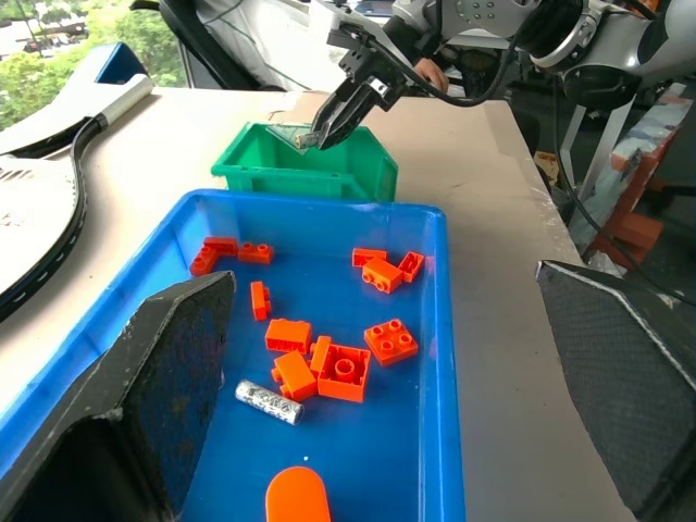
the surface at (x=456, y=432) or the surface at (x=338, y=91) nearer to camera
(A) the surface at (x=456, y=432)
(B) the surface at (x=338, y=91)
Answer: A
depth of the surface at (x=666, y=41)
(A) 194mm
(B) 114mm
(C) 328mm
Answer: C
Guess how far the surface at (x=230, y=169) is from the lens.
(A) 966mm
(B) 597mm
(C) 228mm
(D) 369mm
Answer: D
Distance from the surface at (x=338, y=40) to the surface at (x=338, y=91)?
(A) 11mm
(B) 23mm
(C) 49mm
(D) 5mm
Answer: C
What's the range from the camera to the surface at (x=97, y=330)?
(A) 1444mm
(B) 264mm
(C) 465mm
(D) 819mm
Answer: B
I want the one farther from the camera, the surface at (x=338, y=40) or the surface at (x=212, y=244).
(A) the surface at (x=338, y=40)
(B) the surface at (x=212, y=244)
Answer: B
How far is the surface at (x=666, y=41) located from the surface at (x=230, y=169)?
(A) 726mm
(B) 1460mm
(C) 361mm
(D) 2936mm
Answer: C
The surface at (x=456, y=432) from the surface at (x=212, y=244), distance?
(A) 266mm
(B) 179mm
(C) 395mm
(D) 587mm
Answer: A
